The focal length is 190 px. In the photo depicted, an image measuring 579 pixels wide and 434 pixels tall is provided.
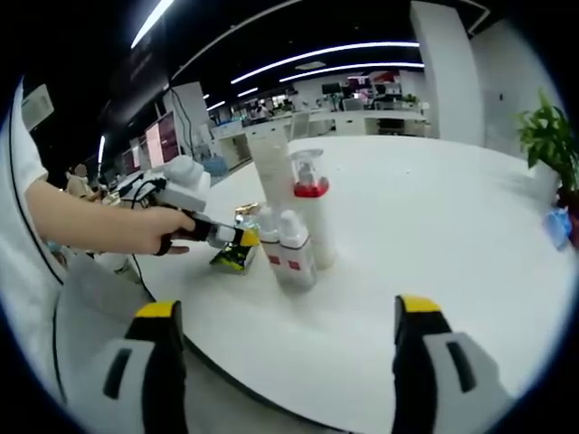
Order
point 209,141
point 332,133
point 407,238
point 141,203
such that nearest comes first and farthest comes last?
1. point 141,203
2. point 407,238
3. point 209,141
4. point 332,133

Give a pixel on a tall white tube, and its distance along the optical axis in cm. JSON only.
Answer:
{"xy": [271, 167], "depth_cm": 23.4}

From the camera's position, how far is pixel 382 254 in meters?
0.263

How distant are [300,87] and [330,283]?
5.754 meters

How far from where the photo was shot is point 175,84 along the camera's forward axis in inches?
127.99

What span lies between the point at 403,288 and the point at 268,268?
0.685ft

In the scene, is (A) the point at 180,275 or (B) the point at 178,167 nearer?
(B) the point at 178,167

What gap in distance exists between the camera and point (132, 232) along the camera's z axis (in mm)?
177

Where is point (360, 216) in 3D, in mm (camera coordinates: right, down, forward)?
(144, 2, 356)

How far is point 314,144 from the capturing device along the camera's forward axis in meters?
0.981

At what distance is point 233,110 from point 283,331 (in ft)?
18.689

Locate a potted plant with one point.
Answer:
(547, 136)

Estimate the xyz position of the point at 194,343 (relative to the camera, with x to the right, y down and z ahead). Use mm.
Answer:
(-129, 176, 194)

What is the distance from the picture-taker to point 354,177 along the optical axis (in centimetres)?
51.2

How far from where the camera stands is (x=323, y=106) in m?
4.377

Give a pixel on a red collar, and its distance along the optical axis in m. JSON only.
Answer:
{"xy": [311, 191], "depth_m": 0.214}

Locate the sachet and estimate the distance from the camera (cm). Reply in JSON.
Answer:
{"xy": [233, 258], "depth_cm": 30.7}

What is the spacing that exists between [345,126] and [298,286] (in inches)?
90.62

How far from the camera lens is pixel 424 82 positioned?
3.093 metres

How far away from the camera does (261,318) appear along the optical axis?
221 mm

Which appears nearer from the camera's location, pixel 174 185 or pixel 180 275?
pixel 174 185
